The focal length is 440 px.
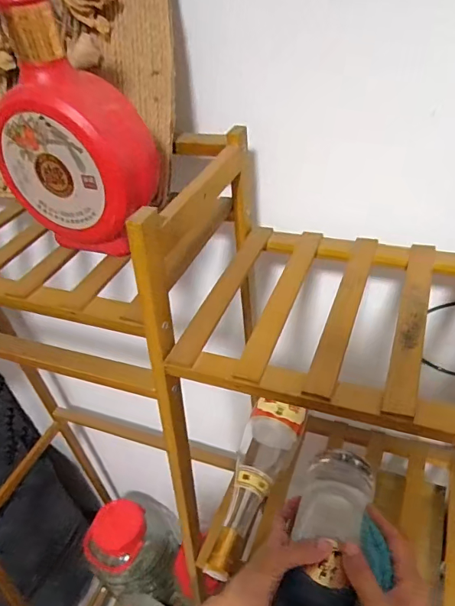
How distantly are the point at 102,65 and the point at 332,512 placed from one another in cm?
48.8

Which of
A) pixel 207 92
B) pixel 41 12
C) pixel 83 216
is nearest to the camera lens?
pixel 41 12

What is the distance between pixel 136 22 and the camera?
406 mm

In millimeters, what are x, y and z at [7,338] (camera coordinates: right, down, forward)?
(-403, 67, 817)

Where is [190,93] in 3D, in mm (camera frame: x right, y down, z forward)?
(-37, -205, 466)

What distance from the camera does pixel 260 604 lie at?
1.214 ft

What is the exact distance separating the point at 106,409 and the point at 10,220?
707 mm

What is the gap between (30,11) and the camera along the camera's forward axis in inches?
12.17

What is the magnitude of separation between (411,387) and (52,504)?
3.690 ft

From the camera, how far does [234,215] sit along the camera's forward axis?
0.457 meters

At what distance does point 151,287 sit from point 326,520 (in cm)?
30.7

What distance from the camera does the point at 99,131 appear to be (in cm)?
32.6

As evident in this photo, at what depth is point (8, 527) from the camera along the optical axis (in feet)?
3.406

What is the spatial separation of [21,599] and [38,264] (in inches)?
43.30

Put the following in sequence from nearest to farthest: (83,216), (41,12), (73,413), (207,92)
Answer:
1. (41,12)
2. (83,216)
3. (207,92)
4. (73,413)

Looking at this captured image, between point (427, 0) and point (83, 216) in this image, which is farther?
point (427, 0)

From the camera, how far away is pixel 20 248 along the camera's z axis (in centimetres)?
43.7

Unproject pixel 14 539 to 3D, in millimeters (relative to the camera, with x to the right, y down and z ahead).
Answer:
(-529, 592, 1054)

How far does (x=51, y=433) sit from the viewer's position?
0.974 metres

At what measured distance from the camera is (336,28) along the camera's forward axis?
47.0 centimetres

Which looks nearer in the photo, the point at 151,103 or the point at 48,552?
the point at 151,103

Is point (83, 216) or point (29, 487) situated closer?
point (83, 216)

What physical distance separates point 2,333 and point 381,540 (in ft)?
2.311
